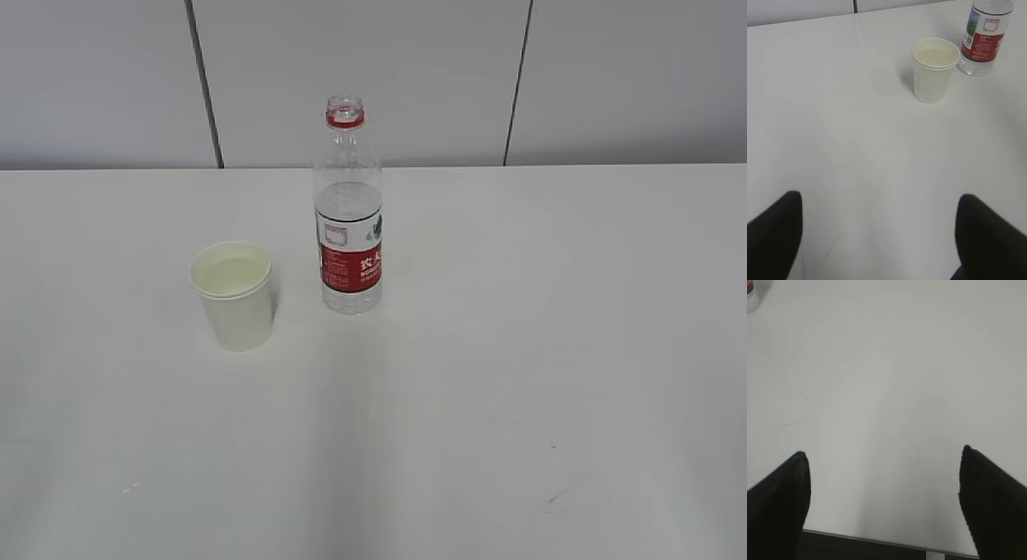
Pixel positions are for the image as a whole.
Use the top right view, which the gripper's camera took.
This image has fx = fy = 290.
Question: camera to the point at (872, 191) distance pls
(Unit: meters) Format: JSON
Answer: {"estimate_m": 0.379}

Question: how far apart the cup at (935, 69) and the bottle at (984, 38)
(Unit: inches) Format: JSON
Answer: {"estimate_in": 5.0}

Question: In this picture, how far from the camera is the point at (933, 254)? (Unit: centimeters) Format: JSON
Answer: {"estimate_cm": 33.1}

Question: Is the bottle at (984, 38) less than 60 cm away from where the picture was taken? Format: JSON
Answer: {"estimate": true}

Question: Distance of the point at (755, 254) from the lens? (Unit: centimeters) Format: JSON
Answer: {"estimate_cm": 7.8}

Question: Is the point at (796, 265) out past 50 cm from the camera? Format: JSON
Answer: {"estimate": false}

